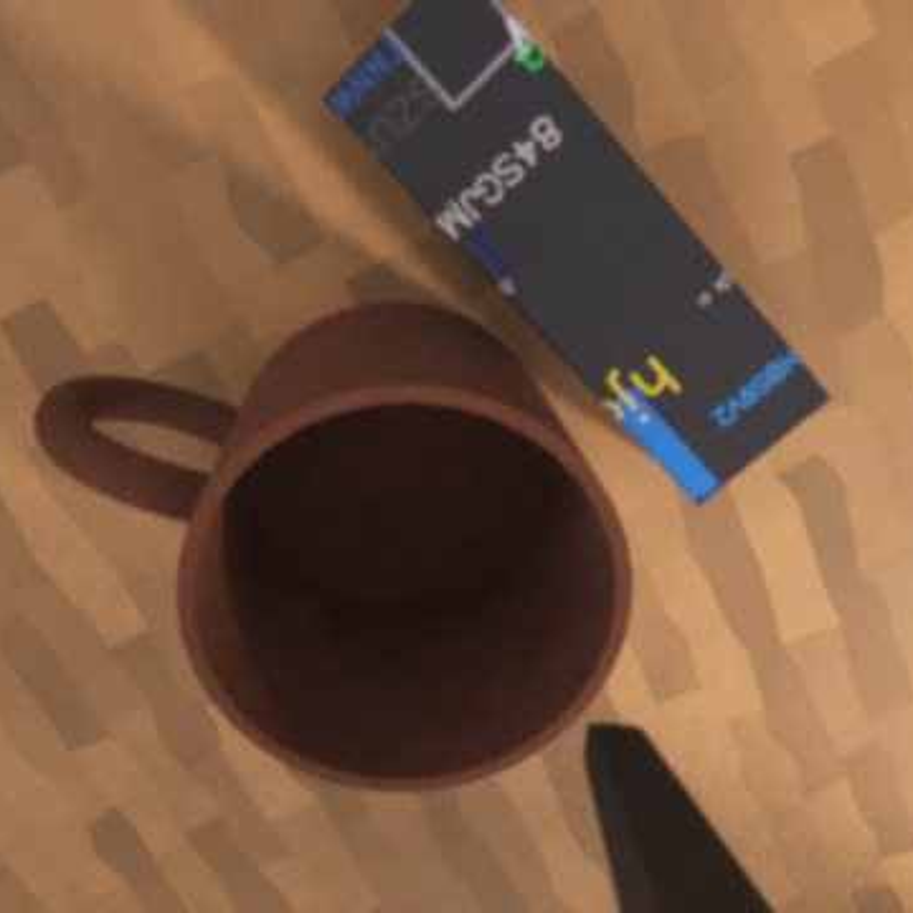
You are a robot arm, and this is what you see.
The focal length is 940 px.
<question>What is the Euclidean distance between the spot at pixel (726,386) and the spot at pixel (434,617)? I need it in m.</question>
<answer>~0.089 metres.</answer>
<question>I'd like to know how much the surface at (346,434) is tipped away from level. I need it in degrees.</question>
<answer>~0 degrees.</answer>
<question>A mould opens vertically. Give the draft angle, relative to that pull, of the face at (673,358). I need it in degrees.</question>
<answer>~90 degrees.</answer>
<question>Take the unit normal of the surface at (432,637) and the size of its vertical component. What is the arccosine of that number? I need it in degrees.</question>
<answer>~90 degrees.</answer>
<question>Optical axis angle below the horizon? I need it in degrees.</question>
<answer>~70 degrees.</answer>
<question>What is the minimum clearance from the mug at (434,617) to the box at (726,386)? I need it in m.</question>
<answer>~0.008 metres.</answer>
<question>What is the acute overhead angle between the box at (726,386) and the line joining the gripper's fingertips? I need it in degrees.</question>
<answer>~44 degrees.</answer>
